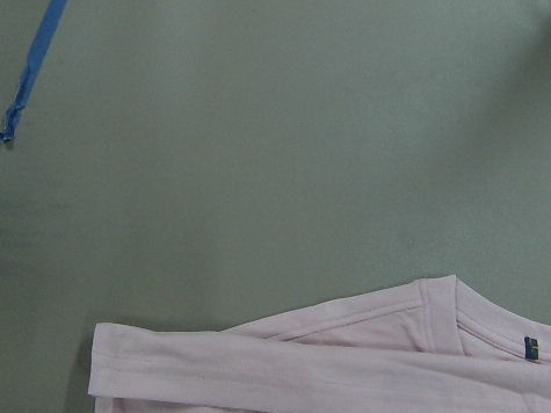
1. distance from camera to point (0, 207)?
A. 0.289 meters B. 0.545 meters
A. 0.289 meters
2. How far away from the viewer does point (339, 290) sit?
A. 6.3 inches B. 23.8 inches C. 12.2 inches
C. 12.2 inches
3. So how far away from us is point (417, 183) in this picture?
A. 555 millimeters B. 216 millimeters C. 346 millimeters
C. 346 millimeters
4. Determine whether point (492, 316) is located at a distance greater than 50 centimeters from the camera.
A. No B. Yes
A. No
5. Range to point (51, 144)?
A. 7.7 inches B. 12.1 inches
B. 12.1 inches
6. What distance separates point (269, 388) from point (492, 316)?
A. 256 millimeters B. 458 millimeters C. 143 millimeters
C. 143 millimeters
